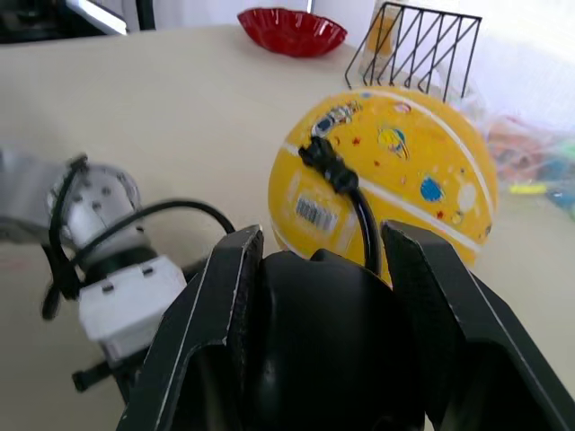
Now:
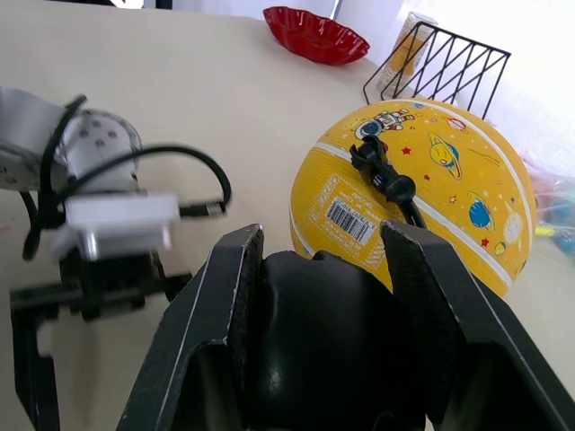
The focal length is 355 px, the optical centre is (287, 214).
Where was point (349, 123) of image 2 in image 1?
[307, 121]
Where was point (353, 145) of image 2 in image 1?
[302, 147]
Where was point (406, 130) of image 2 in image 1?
[355, 122]
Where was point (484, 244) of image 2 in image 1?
[440, 216]
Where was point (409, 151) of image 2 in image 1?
[358, 141]
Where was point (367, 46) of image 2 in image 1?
[345, 32]
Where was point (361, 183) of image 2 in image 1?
[320, 178]
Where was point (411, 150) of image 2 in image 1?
[360, 140]
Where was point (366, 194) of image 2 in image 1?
[325, 187]
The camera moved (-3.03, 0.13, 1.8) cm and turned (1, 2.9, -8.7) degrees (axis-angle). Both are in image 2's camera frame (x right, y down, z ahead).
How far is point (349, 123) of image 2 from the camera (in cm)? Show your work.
Match in image 1: (307, 121)
Lens distortion: small
With the camera's turn undone = (307, 121) rotated by (-1, -2.9, 8.7) degrees = (302, 130)
Disparity in x = 302 - 349 = -47 px
Pixels from centre = 302 - 287 = 15 px
Depth = (focal length * move right - pixels from centre * move ahead) / disparity = (355 * (-3.03) - 15 * 1.8) / (-47) = (-1075.65 - 27) / (-47) = -1102.65 / (-47) = 23.5 cm
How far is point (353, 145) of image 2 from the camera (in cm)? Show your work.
Match in image 1: (302, 147)
Lens distortion: small
With the camera's turn undone = (302, 147) rotated by (-1, -2.9, 8.7) degrees = (294, 155)
Disparity in x = 294 - 353 = -59 px
Pixels from centre = 294 - 287 = 7 px
Depth = (focal length * move right - pixels from centre * move ahead) / disparity = (355 * (-3.03) - 7 * 1.8) / (-59) = (-1075.65 - 12.6) / (-59) = -1088.25 / (-59) = 18.4 cm
